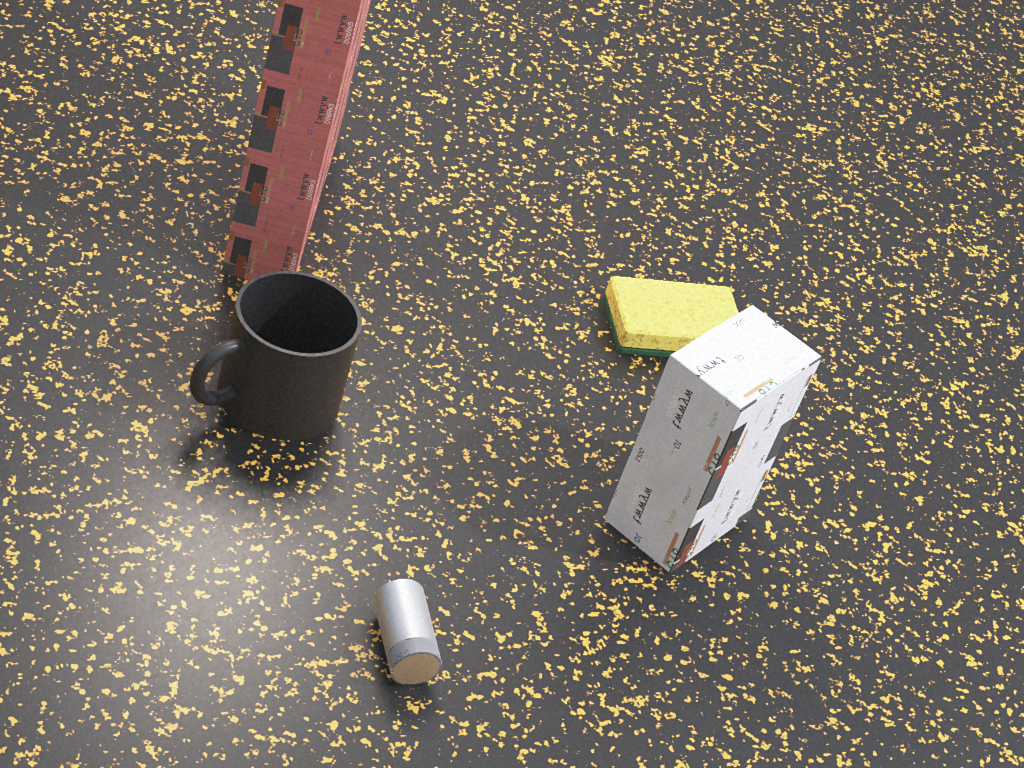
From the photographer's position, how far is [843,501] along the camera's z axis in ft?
5.263

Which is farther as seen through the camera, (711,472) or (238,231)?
(238,231)

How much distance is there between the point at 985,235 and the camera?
6.275 feet

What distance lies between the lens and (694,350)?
1431 mm

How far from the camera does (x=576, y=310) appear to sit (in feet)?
5.546

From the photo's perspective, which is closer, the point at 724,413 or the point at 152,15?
the point at 724,413

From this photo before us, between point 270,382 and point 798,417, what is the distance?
0.430 meters

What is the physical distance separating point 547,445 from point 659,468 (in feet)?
0.406

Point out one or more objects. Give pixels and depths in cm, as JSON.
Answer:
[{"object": "box", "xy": [711, 436], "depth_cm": 142.6}, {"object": "sponge", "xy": [663, 313], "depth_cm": 167.5}]

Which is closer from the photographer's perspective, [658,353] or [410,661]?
[410,661]

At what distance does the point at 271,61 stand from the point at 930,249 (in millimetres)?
661

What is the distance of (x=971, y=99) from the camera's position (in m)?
2.079

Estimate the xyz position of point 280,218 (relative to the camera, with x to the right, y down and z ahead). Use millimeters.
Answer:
(-168, -120, 1577)

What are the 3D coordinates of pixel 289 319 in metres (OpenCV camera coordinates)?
(-0.158, -0.046, 1.540)

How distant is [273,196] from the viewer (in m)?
1.565

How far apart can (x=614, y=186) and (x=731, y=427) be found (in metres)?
0.461

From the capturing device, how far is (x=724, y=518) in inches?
59.88

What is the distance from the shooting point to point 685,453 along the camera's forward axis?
4.750ft
